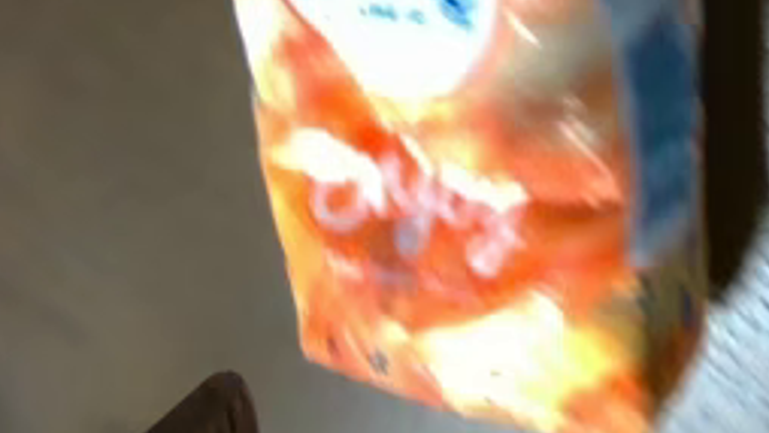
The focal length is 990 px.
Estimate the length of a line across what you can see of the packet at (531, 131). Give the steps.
Real size ≈ 5.3 cm
Edges: (258, 137), (700, 128)
Size in the image = √((700 - 258)² + (137 - 128)²) = 442 px
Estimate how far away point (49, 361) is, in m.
0.25
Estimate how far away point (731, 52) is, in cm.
12.2
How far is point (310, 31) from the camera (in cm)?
10.8
